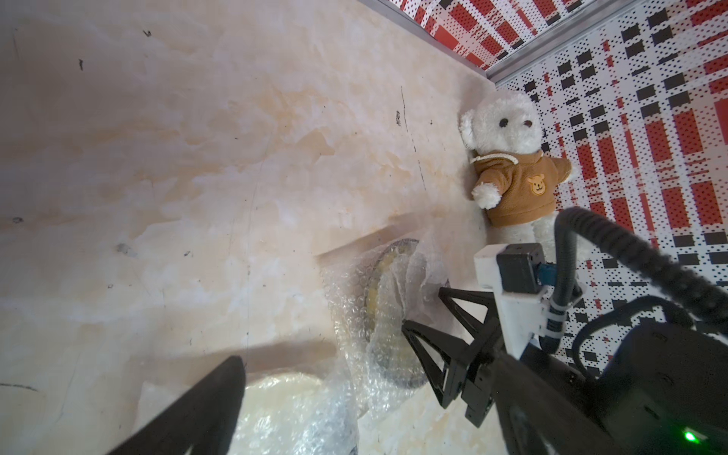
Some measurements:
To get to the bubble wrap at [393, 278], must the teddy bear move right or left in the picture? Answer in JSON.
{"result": "left"}
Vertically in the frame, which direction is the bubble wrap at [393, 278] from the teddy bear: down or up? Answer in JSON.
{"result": "down"}
